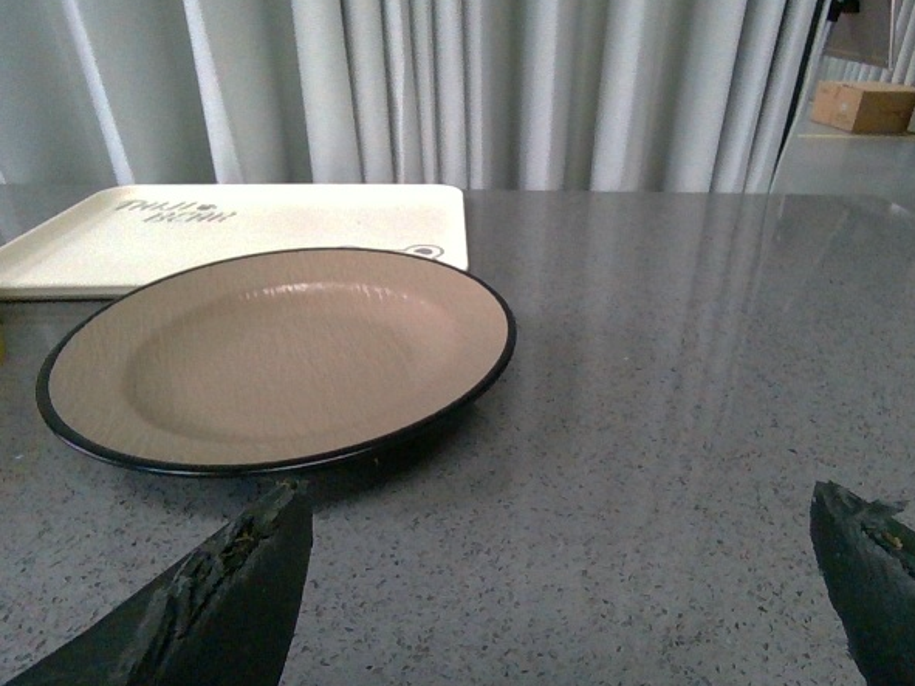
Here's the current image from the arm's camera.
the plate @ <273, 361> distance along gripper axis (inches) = 8.4
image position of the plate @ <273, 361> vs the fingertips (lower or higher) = higher
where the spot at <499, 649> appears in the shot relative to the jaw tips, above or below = below
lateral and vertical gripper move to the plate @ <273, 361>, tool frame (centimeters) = 13.0 left and 9.9 down
